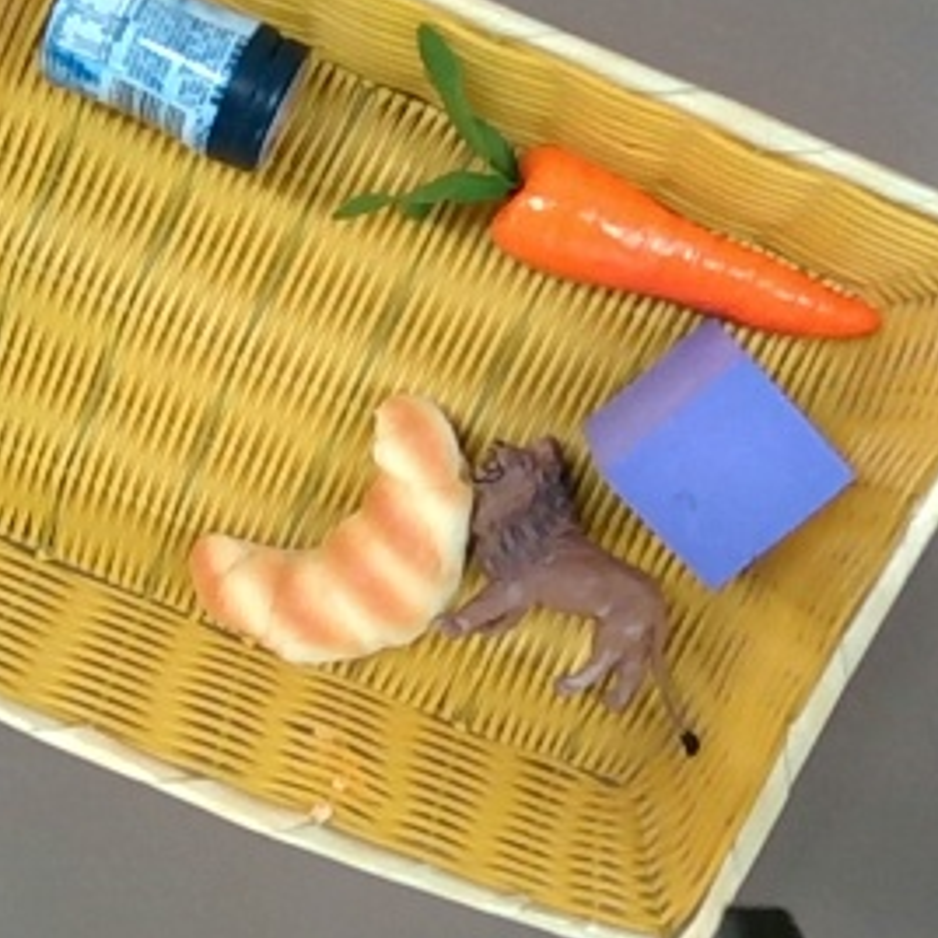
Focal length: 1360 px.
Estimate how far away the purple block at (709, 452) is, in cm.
47.2
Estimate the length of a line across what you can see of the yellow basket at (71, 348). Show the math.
True span ≈ 28.4 cm
Edge pixels: (184, 795), (509, 13)
Span in pixels = √((509 − 184)² + (795 − 13)²) = 847 px
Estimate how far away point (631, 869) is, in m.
0.504
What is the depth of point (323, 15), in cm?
44.2
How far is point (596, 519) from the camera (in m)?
0.512
